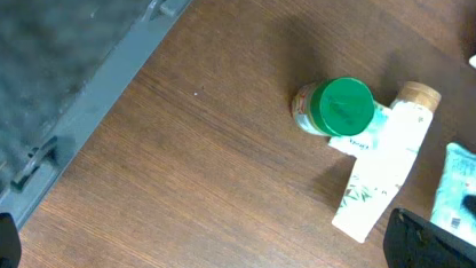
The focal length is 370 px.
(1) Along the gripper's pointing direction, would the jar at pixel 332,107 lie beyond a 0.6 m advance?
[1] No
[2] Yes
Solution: 1
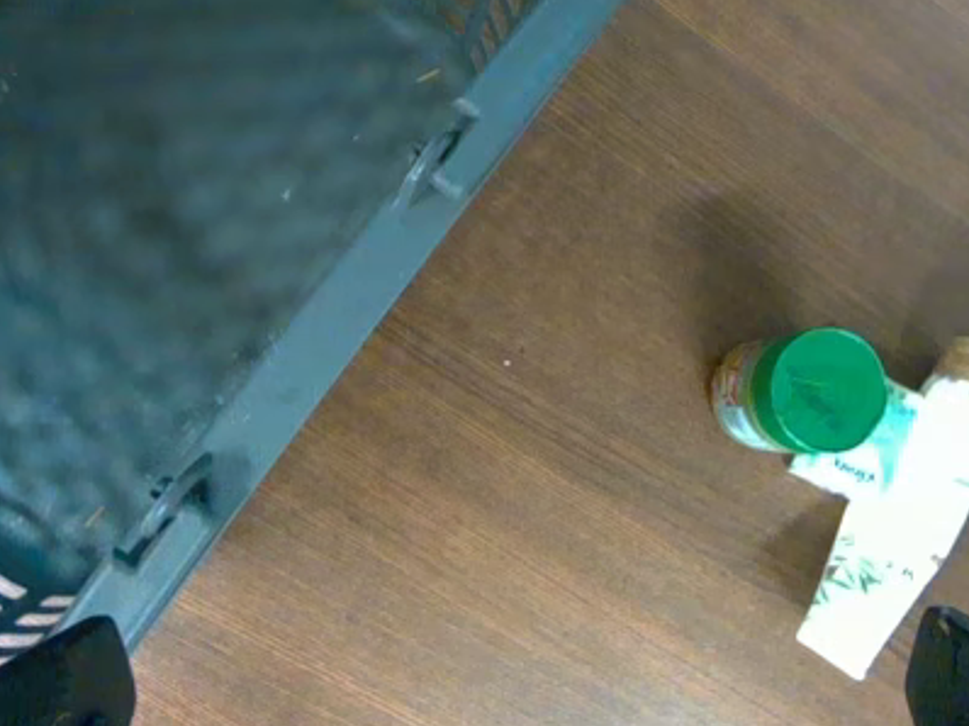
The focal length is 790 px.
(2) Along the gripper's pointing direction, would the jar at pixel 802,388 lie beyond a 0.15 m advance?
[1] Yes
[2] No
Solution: 1
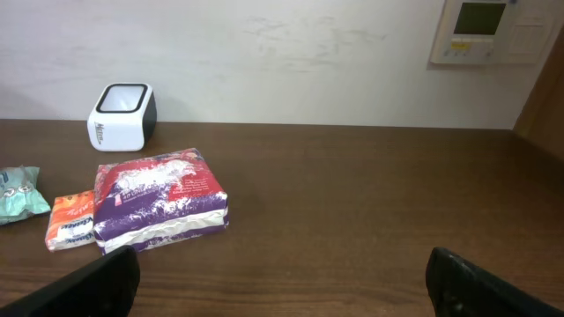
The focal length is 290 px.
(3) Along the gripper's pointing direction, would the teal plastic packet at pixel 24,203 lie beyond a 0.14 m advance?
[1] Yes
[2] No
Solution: 1
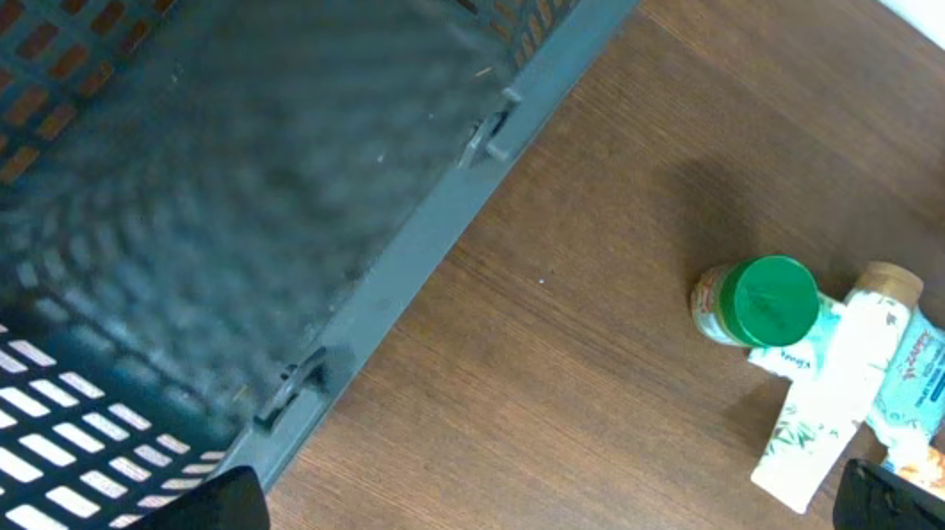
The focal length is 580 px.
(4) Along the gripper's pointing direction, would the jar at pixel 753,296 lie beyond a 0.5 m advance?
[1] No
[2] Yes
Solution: 1
